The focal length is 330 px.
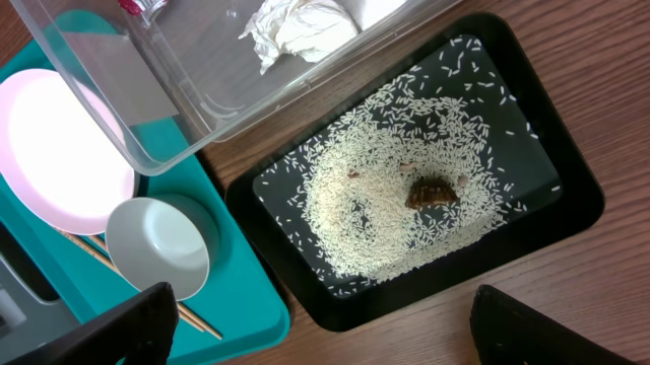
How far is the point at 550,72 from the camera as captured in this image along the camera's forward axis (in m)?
0.256

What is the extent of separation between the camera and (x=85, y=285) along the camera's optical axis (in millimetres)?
445

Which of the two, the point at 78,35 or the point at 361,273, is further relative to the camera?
the point at 361,273

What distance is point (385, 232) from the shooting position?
325 mm

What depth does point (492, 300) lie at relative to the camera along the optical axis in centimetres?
8.4

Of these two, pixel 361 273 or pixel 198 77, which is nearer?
pixel 198 77

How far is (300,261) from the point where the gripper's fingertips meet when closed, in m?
0.266

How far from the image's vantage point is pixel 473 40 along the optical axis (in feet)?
0.847

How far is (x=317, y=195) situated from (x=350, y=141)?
64 millimetres

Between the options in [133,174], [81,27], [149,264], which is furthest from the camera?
[149,264]

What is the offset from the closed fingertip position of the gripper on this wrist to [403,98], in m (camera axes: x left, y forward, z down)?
(-0.070, 0.188, -0.106)

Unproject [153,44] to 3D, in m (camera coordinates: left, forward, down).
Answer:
(0.160, 0.311, -0.131)

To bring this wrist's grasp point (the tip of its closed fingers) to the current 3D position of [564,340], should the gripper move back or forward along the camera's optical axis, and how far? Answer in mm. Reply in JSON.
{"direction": "back", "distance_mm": 32}

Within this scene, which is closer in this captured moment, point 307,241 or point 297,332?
point 307,241

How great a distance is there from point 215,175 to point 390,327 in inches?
10.01

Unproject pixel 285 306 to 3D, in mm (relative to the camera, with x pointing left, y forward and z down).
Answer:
(41, 371, 142)

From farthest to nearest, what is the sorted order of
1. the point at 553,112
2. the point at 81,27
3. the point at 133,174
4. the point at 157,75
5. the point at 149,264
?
the point at 149,264, the point at 133,174, the point at 157,75, the point at 81,27, the point at 553,112

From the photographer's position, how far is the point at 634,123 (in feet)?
0.837

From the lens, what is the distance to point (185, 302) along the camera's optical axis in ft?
1.362

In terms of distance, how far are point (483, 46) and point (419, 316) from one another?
27.0cm

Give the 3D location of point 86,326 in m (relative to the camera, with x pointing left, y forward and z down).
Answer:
(0.048, 0.067, 0.030)

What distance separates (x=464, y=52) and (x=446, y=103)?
42 mm

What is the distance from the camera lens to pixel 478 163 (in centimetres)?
28.7

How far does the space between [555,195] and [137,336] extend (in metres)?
0.321

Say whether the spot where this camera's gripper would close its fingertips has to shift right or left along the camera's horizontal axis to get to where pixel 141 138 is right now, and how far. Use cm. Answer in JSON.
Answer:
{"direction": "left", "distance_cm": 13.9}

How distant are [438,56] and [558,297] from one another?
25.4 centimetres

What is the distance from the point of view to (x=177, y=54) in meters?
0.313
